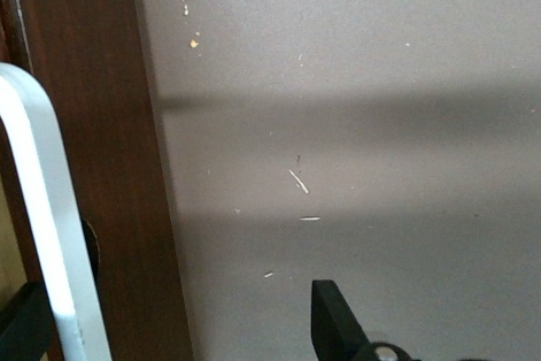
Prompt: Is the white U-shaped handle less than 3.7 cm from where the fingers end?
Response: No

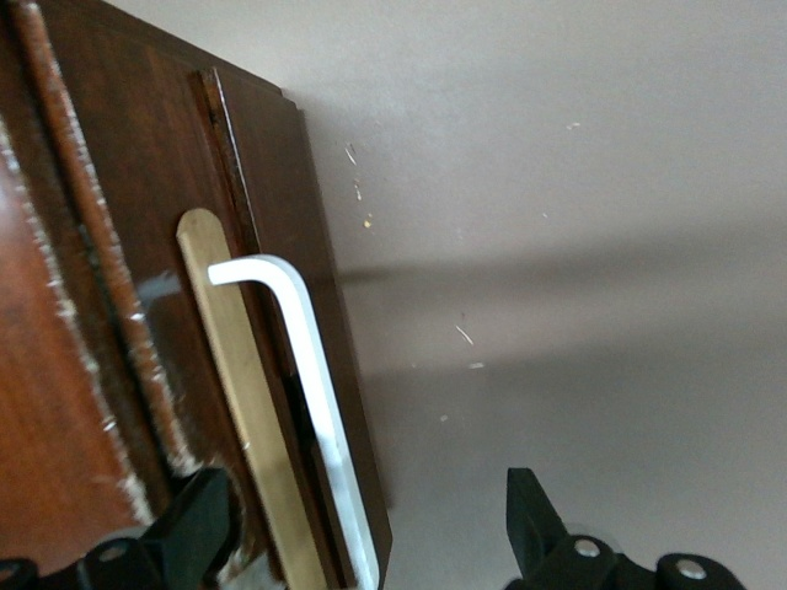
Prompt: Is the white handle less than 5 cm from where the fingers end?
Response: No

